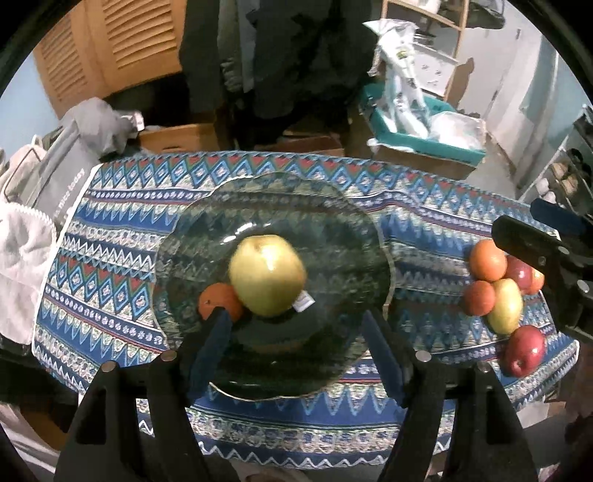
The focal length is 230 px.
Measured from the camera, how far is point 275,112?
1.532ft

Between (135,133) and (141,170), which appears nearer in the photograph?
(141,170)

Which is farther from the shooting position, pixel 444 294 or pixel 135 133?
pixel 135 133

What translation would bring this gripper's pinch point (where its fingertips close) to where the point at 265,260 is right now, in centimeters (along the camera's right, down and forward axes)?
(-2.3, -2.6, 5.5)

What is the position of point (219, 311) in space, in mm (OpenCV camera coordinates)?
(-35, 29, 99)

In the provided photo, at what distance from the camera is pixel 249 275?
187mm

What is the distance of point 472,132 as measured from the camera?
419mm

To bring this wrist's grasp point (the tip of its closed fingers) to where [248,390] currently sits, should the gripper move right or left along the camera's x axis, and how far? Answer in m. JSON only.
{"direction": "left", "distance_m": 0.039}

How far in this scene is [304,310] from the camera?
0.783 ft

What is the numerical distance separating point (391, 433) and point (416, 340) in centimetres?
10.3

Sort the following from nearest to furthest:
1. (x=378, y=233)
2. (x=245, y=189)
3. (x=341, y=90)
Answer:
(x=378, y=233) → (x=245, y=189) → (x=341, y=90)

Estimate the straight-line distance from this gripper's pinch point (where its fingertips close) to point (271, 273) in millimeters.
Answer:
61

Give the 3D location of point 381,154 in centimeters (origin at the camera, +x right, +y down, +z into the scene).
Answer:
(20.7, -22.6, 48.0)

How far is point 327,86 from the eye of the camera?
18.99 inches

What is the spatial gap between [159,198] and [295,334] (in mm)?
280

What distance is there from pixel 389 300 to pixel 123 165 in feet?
1.563

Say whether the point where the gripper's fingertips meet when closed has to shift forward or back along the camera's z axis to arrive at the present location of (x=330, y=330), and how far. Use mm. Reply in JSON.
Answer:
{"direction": "forward", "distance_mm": 94}

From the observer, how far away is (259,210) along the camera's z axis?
0.272 metres

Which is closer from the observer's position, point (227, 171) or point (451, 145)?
point (227, 171)

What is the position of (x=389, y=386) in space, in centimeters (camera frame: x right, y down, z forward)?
(3.6, 5.2, 7.0)

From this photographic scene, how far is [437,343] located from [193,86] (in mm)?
699

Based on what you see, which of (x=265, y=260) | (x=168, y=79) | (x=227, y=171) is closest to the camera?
(x=265, y=260)

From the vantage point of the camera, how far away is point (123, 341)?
0.680 feet

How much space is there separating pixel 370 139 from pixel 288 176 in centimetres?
31.8

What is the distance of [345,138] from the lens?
66.1cm

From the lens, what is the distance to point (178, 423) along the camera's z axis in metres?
0.042

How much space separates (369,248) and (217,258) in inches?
6.73
